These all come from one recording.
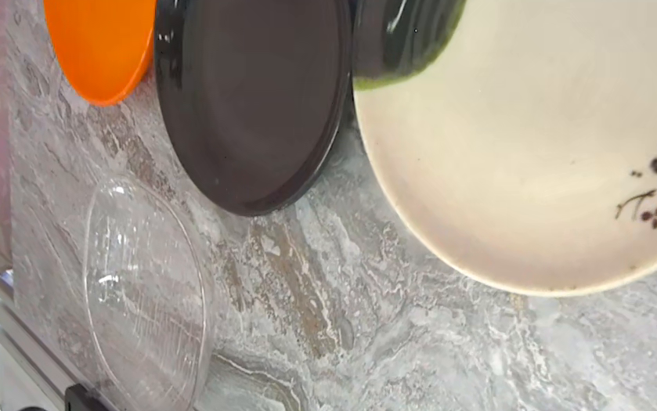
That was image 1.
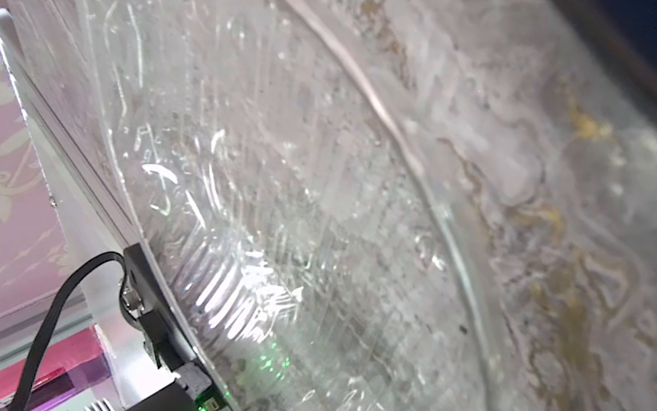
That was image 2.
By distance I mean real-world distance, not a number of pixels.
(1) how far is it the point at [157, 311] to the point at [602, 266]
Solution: About 10.3 inches.
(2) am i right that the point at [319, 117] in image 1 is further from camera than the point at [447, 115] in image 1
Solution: Yes.
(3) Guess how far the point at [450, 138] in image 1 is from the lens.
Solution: About 8.1 inches.
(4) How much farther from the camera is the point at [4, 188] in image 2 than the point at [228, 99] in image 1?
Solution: 7.9 inches.
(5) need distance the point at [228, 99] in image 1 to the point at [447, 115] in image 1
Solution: About 5.3 inches.
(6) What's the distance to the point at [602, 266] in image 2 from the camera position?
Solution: About 2.8 inches.
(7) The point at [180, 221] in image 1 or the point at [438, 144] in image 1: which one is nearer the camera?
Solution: The point at [438, 144] in image 1.
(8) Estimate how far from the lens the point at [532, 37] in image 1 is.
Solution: About 7.0 inches.
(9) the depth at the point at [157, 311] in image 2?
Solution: About 11.6 inches.
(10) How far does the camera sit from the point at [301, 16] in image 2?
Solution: About 4.3 inches.
